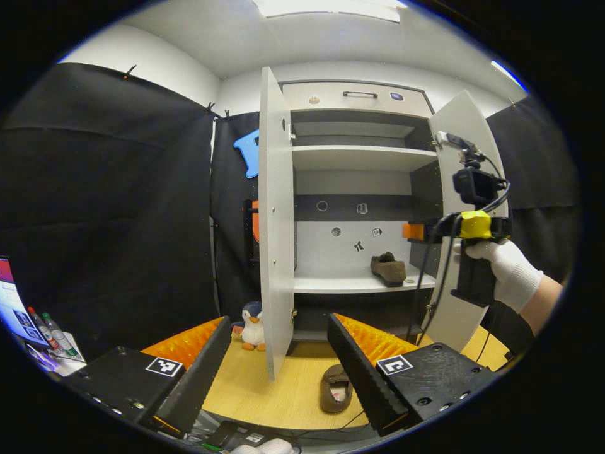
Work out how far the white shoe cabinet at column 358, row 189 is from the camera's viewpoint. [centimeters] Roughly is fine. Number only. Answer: 79
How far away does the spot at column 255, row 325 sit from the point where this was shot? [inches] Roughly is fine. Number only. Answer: 24
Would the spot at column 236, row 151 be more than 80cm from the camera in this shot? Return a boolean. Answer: true
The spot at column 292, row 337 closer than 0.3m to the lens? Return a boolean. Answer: false
